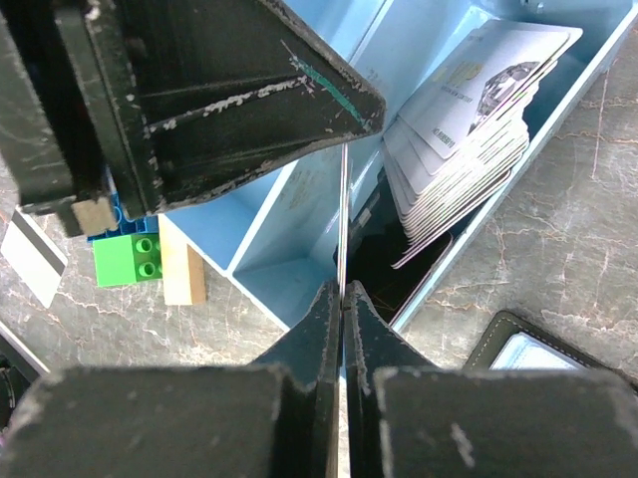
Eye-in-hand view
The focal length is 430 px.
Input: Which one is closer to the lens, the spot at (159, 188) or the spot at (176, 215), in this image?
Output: spot at (159, 188)
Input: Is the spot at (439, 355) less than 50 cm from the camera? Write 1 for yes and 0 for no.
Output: 1
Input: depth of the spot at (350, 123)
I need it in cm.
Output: 13.8
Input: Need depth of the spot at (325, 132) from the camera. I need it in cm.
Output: 13.6
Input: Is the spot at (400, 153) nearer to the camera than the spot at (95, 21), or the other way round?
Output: spot at (95, 21)
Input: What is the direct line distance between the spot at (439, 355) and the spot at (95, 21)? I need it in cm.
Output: 20.5
